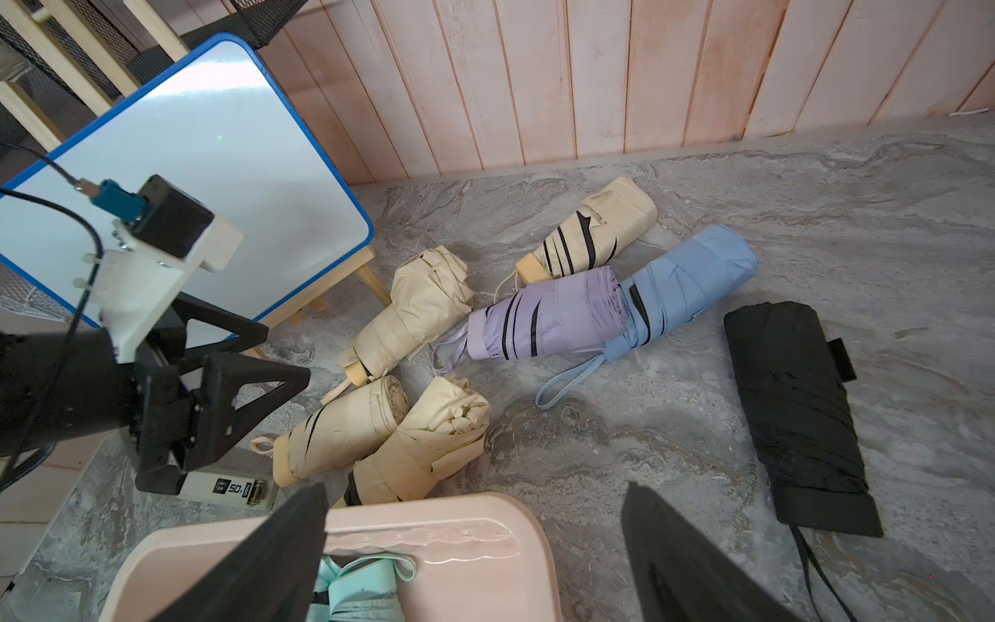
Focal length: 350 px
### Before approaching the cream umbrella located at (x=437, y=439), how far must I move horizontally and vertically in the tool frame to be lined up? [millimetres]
38 millimetres left; 144 millimetres down

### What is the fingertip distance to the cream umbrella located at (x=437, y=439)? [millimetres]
219 millimetres

